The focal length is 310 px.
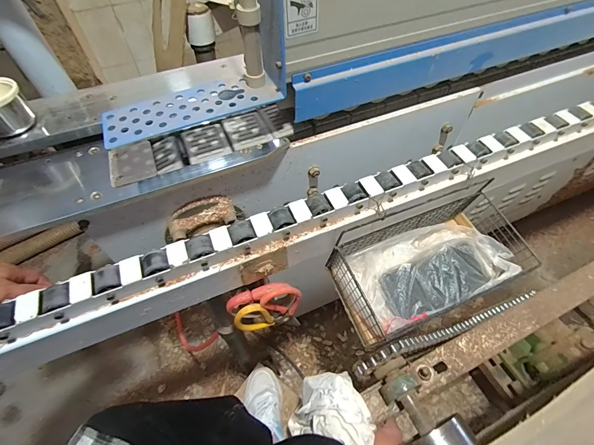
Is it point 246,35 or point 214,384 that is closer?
point 246,35

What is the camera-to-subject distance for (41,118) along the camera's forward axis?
437 millimetres

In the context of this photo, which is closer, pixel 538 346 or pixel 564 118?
pixel 564 118

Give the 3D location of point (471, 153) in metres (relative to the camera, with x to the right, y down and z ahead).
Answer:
(0.242, -0.097, 0.437)

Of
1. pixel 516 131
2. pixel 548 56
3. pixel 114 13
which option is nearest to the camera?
pixel 516 131

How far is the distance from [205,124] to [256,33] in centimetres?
15.9

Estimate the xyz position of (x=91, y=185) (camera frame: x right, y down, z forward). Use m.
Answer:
(-0.273, -0.050, 0.407)

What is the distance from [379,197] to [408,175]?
0.053m

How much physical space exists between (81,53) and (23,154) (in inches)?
54.47

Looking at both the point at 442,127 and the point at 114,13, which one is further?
the point at 114,13

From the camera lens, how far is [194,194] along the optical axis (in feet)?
1.481

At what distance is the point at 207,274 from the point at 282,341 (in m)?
0.892

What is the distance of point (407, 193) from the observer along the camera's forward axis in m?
0.428

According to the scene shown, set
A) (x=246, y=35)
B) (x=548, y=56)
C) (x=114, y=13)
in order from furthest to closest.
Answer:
(x=114, y=13) > (x=548, y=56) > (x=246, y=35)

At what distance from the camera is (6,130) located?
1.335ft

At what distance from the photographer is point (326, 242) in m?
0.433

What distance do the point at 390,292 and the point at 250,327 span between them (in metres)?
0.214

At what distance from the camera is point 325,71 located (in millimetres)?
400

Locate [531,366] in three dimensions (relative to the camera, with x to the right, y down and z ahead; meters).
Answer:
(0.624, 0.383, 0.880)

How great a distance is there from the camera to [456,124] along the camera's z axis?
58.9cm

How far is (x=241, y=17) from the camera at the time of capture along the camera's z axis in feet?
1.133

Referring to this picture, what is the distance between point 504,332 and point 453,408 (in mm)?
625

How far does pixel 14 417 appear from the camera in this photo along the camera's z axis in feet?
3.492
